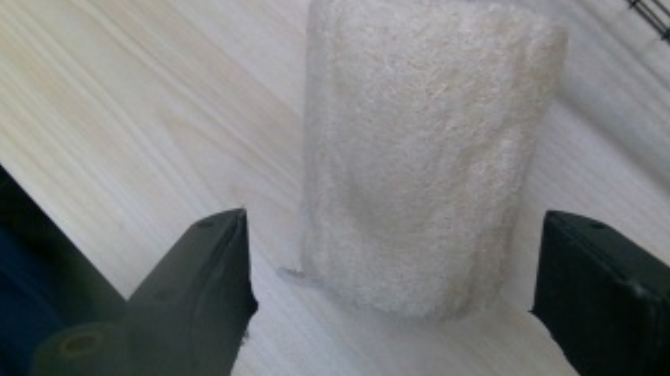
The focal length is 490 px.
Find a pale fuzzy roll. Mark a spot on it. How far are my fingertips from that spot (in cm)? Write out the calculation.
Where the fingertips would meet: at (389, 241), depth ≈ 11.2 cm
Pale fuzzy roll: at (435, 69), depth ≈ 10.6 cm
Ahead = object depth - fingertip depth = 10.6 - 11.2 = -0.6 cm
Right of the fingertips ≈ 1.0 cm
Down from the fingertips ≈ -3.7 cm
Total distance = sqrt(ahead^2 + right^2 + down^2) = sqrt((-0.6)^2 + 1.0^2 + (-3.7)^2) = 3.9 cm
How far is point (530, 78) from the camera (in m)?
0.110
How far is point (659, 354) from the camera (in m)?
0.068
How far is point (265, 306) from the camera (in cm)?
19.2
